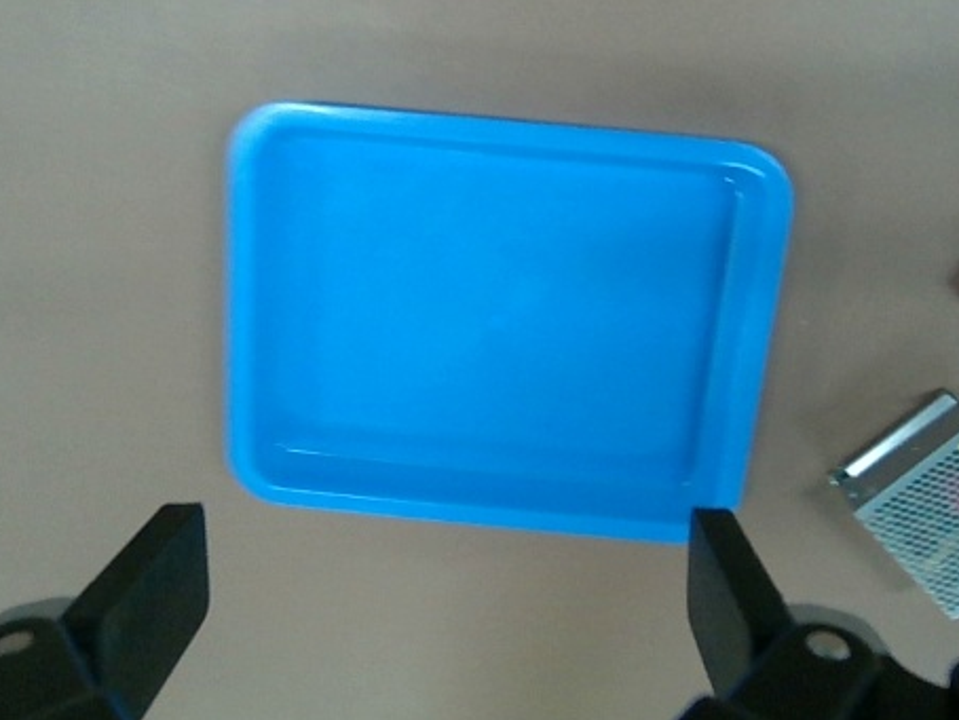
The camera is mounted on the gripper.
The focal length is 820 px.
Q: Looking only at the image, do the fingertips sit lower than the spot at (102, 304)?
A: Yes.
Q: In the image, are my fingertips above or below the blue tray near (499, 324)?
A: In the image, the fingertips are below the blue tray near (499, 324).
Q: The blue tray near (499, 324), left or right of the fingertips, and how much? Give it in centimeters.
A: That's 1.0 cm right.
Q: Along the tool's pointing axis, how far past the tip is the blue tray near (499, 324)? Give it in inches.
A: Something like 14.5 in.
